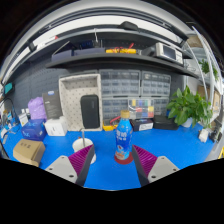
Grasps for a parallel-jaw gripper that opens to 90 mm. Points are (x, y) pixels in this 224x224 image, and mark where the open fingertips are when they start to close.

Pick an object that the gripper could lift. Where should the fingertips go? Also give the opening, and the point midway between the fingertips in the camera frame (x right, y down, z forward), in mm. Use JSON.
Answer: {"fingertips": [[116, 120], [132, 120]], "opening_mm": 54, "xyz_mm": [40, 30, 286]}

